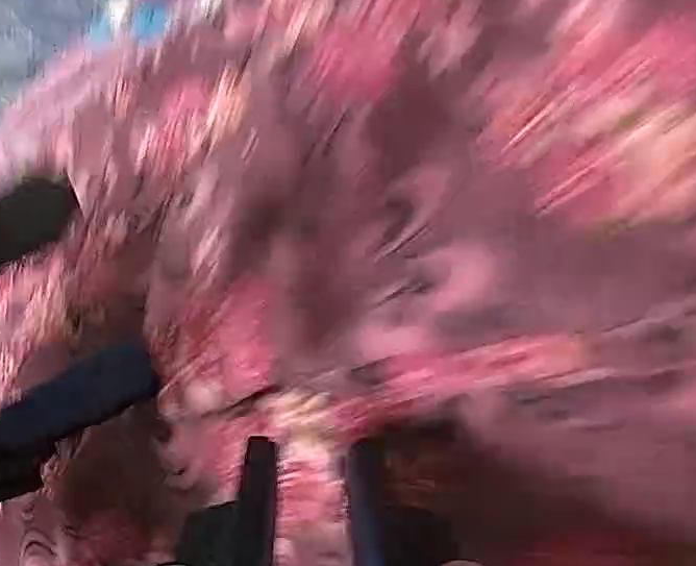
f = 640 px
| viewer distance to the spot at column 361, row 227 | 184 millimeters |
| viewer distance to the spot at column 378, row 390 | 159 millimeters |
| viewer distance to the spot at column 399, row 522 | 100 millimeters |
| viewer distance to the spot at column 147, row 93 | 301 millimeters |
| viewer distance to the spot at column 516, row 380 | 137 millimeters |
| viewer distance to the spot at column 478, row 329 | 148 millimeters |
